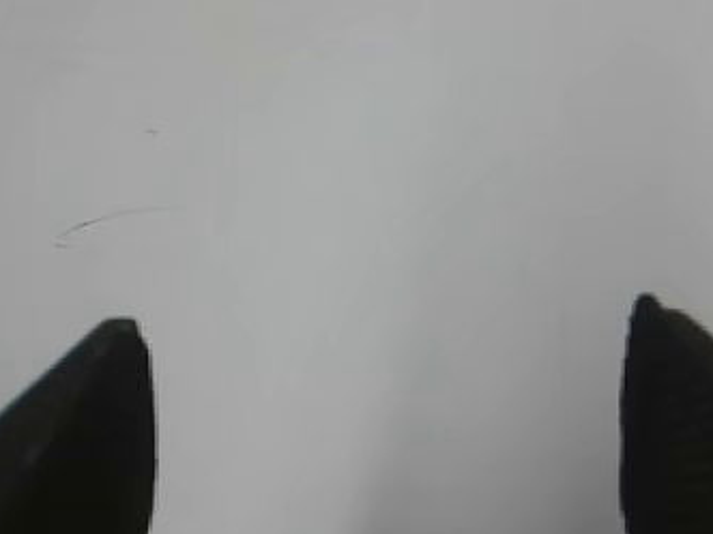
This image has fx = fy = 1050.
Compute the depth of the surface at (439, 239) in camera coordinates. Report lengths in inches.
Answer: 15.0 in
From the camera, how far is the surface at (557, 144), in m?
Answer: 0.399 m
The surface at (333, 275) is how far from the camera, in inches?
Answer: 14.7 in
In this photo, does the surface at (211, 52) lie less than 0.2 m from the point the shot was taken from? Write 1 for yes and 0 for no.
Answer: 0
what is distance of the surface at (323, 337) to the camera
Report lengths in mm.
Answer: 363 mm
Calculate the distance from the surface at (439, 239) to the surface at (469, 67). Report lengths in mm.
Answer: 82 mm
